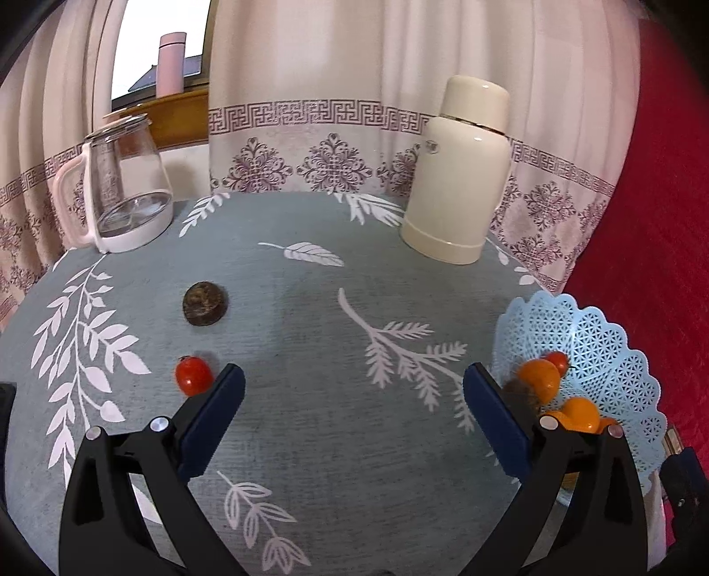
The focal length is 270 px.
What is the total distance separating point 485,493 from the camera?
0.126 meters

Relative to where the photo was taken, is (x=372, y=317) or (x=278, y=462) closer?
(x=278, y=462)

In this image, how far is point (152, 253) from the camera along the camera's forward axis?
293 millimetres

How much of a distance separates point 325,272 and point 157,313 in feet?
0.601

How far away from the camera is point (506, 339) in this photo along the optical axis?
0.195 meters

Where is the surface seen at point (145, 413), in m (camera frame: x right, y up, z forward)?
(-0.152, -0.091, 0.143)

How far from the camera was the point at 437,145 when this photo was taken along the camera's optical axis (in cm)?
28.1

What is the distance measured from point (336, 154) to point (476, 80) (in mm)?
313

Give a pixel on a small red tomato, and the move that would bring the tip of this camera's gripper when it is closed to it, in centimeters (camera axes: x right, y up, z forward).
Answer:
(193, 375), offset (-10.6, -2.3, 2.5)

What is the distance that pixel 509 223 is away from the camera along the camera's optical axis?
0.666 metres

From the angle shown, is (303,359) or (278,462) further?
(303,359)

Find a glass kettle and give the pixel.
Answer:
[123, 177]

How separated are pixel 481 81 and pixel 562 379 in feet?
1.111

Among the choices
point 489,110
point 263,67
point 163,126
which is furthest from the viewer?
point 163,126

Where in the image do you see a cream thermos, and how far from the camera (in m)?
(461, 177), 0.286 m

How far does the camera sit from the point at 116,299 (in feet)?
0.721

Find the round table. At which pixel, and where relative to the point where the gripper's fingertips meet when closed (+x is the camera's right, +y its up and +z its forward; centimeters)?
(309, 288), offset (-4.1, 3.6, 13.8)

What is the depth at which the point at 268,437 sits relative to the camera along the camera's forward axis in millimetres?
153

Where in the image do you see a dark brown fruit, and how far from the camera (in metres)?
(204, 304), 0.212 metres

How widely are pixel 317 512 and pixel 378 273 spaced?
24.1 centimetres

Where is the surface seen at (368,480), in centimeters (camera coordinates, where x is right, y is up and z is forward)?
(1.0, -11.6, 13.7)

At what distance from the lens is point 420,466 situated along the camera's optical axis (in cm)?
14.5
